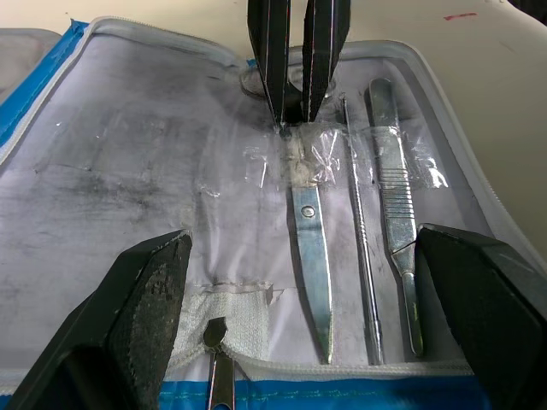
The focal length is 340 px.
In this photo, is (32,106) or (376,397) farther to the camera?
(32,106)

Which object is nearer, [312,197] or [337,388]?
[337,388]

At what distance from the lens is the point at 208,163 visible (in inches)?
4.72

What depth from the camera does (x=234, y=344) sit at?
0.084m

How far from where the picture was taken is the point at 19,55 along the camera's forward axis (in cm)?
17.1

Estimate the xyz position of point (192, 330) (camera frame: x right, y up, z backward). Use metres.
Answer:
(-0.021, -0.032, -0.087)

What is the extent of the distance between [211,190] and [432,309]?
74mm

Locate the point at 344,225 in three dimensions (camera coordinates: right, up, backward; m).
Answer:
(0.021, -0.006, -0.104)

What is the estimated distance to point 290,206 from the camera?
0.109m

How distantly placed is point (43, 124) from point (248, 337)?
109 millimetres

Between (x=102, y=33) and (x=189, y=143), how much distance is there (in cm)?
9.6

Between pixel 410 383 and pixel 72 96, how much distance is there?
0.502 feet

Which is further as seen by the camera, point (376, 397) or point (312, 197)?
point (312, 197)

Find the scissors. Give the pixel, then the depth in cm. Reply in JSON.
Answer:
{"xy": [312, 248], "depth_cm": 10.0}

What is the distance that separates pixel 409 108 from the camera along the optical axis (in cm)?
13.6

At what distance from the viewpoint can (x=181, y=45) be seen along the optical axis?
17.0 cm

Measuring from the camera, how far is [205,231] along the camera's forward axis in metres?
0.104

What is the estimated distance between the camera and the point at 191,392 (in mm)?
79
